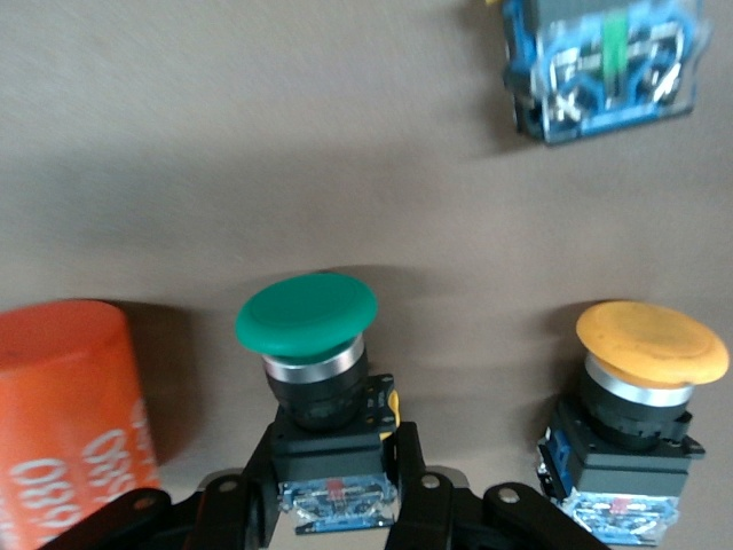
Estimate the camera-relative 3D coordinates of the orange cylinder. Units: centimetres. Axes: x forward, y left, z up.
[12.8, 8.5, -4.9]
